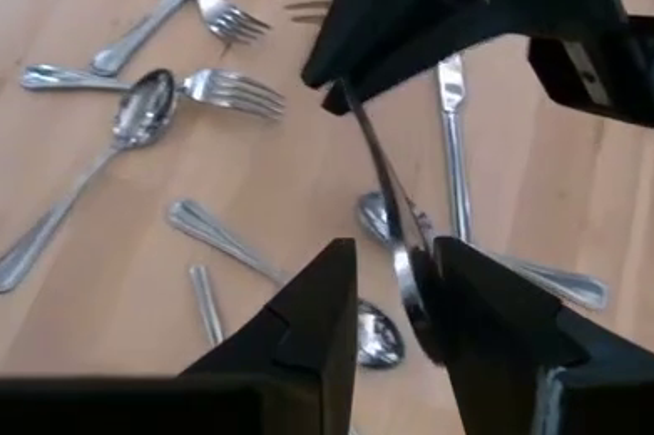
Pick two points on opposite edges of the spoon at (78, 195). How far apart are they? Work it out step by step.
Physical span ≈ 17.5 cm
Opposite edges: (4, 291), (173, 75)
Apparent span = sqrt((173 - 4)^2 + (291 - 75)^2) = 274 px
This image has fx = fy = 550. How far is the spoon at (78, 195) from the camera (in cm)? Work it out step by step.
Distance from the camera = focal length * physical span / apparent span = 550 * 17.5 / 274 = 35.1 cm
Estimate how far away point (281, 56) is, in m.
0.42
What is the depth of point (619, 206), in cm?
39.2
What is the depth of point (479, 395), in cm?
8.2
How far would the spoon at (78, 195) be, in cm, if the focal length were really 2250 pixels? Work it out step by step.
Distance from the camera = focal length * physical span / apparent span = 2250 * 17.5 / 274 = 143.7 cm
